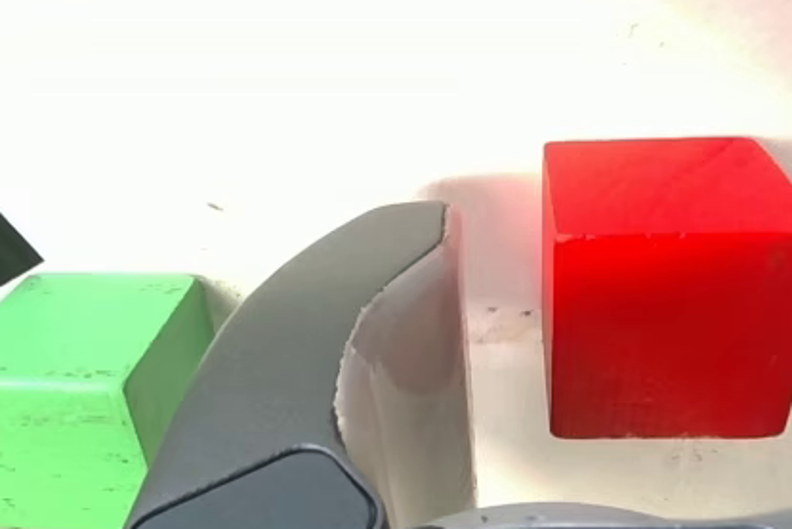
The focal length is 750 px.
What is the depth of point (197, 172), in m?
0.153
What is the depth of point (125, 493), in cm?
14.5
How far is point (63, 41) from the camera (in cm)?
14.1
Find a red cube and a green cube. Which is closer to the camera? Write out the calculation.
Red cube: at (684, 251), depth ≈ 11.0 cm
Green cube: at (52, 402), depth ≈ 13.5 cm
Compare the depths: 11.0 < 13.5
Closer: red cube
